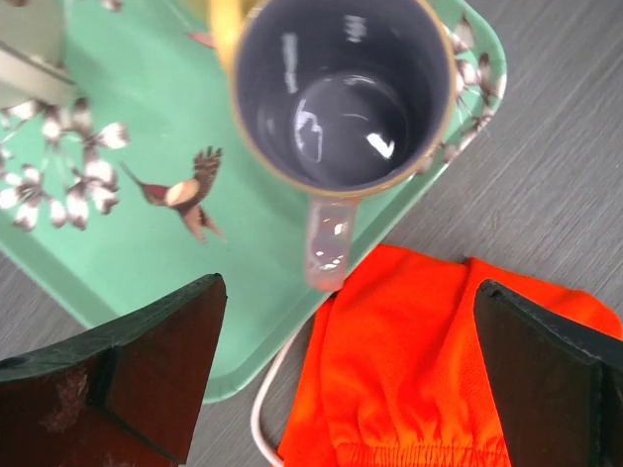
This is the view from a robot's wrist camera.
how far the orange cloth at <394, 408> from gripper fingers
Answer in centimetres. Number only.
11.4
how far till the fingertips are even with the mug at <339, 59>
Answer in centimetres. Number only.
14.1
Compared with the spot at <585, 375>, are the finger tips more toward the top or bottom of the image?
top
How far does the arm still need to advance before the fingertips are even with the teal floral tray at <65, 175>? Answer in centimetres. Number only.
13.1
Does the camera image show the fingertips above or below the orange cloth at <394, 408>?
above
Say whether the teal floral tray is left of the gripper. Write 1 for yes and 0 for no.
1
